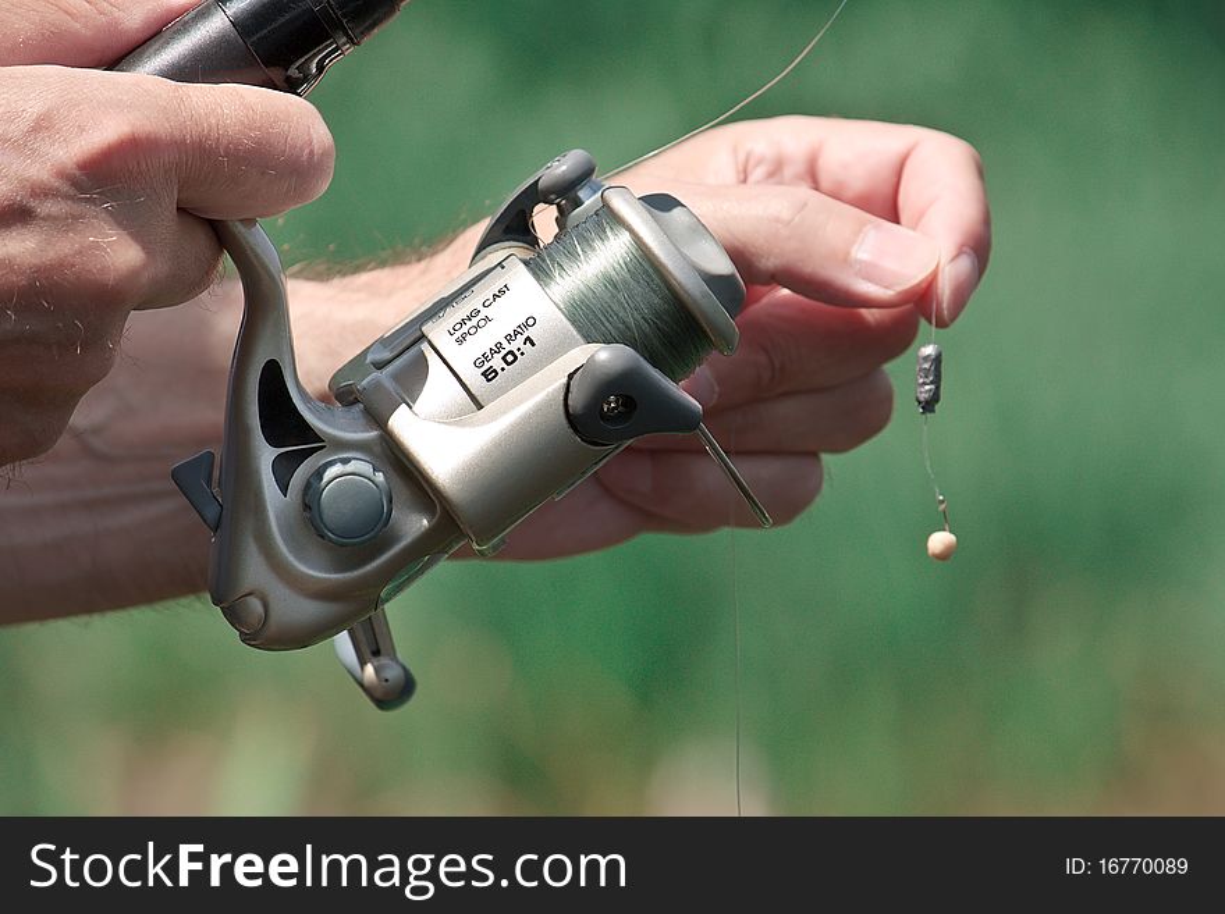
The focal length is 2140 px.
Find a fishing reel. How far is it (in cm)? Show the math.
Pixel: (453, 411)
Edges: (210, 582), (707, 231)
Apparent size = √((707 - 210)² + (582 - 231)²) = 608 px
Actual size ≈ 11.5 cm
Distance = focal length × actual size / apparent size = 2140 × 11.5 / 608 = 40.5 cm
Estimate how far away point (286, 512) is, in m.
0.40
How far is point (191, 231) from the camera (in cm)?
39.5
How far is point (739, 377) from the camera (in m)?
0.55
